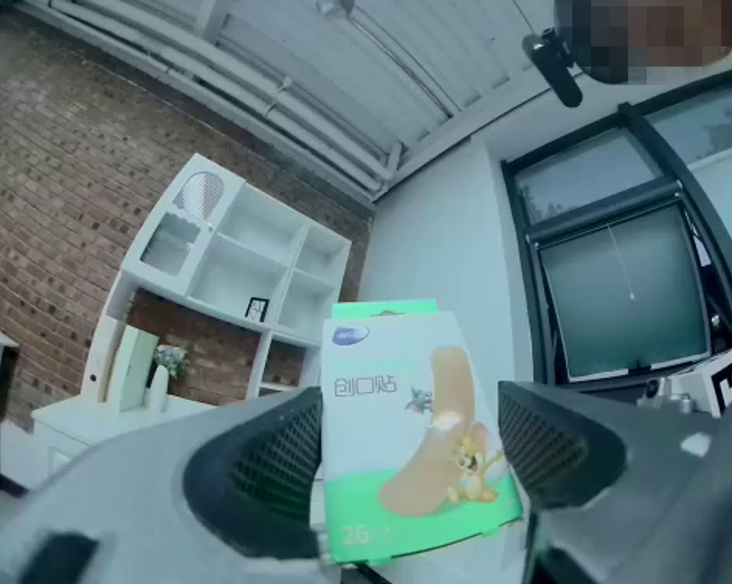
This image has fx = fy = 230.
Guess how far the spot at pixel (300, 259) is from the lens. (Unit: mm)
I'd estimate 1512 mm.

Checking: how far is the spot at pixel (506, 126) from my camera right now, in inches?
It's roughly 47.4 in from the lens.

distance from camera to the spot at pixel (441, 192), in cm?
The camera is 147.8 cm from the spot at pixel (441, 192).

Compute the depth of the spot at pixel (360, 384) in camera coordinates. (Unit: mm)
That's 94 mm.

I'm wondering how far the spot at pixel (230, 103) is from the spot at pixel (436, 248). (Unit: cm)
The distance is about 173.7 cm.

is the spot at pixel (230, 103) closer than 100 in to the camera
Yes.

